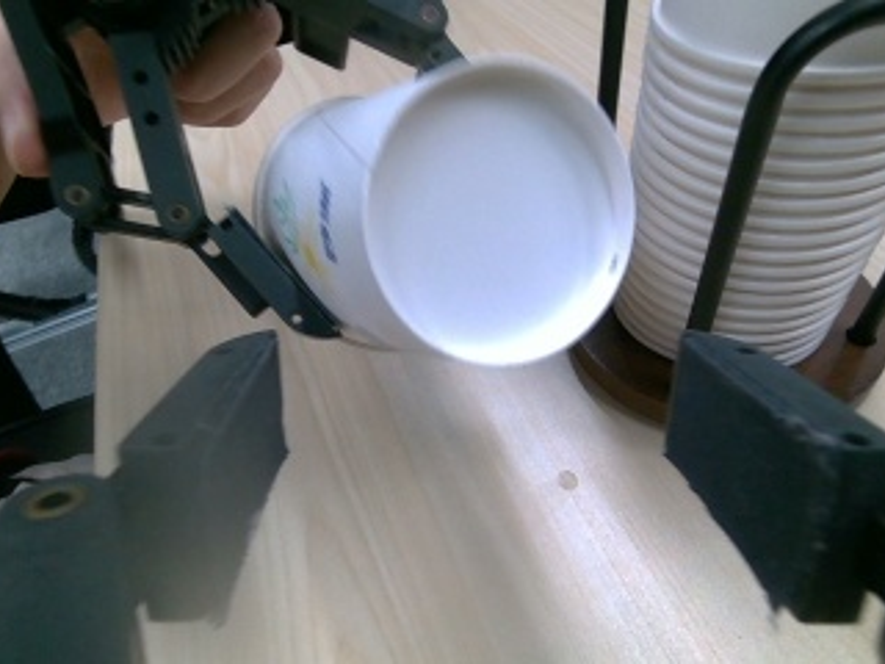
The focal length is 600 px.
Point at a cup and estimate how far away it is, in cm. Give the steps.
Position in the image: (446, 192)
Edges: (410, 85), (495, 363)
Span in pixels = √((495 - 410)² + (363 - 85)²) = 291 px
Actual span ≈ 4.9 cm
Depth = focal length × actual span / span in pixels = 600 × 4.9 / 291 = 10.1 cm
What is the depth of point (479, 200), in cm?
10.6
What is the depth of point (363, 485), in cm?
19.9
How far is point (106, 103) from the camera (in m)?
0.166
